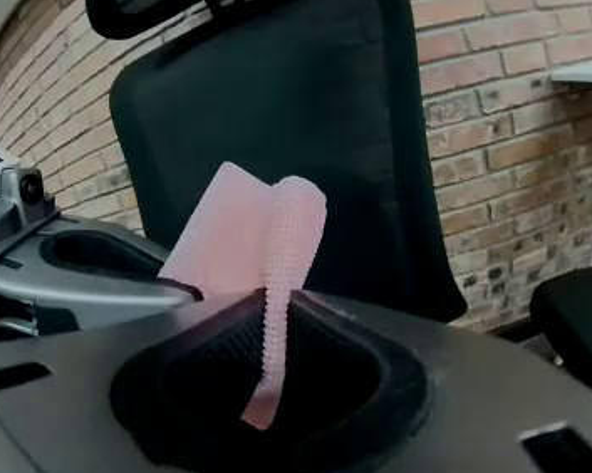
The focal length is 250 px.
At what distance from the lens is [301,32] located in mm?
280

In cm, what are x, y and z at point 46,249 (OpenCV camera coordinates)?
(-13.0, 1.6, 10.2)

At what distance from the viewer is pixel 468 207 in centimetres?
49.3

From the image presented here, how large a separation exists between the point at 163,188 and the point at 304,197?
1.233ft

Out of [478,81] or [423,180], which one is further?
[478,81]

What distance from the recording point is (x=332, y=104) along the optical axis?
31.1 centimetres

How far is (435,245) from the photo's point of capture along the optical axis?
11.76 inches

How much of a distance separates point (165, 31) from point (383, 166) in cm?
51.3

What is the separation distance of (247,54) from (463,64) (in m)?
0.397

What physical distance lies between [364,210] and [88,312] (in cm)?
30.3

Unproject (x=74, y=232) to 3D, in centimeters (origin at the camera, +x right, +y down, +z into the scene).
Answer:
(-13.1, 0.6, 12.3)

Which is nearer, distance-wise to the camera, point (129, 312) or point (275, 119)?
point (129, 312)

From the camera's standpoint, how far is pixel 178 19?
1.170ft

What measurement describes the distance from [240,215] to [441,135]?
460 mm

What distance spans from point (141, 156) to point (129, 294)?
1.280 ft

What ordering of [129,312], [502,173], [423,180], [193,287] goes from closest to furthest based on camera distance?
[129,312], [193,287], [423,180], [502,173]

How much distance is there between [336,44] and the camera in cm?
27.8

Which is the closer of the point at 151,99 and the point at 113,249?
the point at 113,249

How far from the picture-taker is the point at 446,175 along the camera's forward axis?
46.3 cm

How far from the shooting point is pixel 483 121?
0.400 meters

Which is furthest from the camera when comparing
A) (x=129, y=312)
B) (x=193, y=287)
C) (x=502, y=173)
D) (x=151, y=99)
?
(x=502, y=173)

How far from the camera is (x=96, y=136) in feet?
1.682

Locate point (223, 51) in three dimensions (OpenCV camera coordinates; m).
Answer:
(-0.112, -0.282, 0.312)
